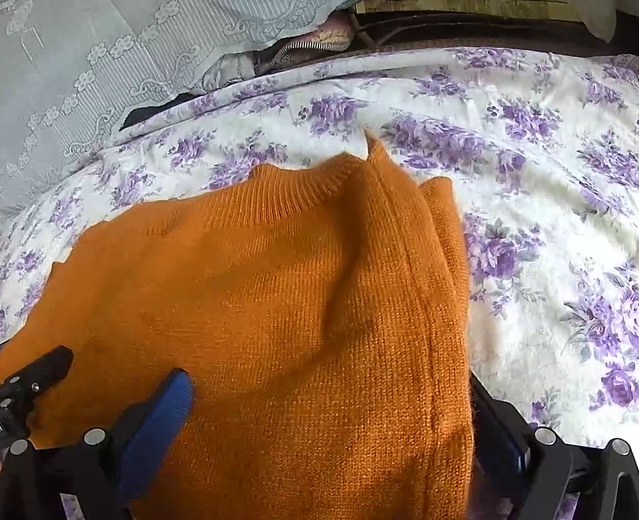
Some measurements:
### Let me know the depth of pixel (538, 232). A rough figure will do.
13cm.

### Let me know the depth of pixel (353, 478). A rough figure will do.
7cm.

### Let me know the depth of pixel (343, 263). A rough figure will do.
12cm.

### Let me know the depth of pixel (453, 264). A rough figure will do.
12cm.

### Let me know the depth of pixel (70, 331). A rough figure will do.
15cm.

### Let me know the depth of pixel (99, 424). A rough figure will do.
10cm.

